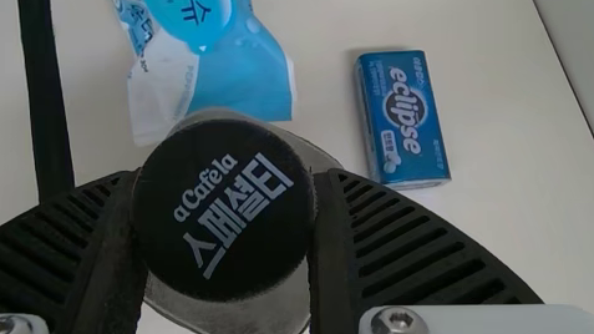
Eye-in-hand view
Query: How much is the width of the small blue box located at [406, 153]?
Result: About 4.0 cm.
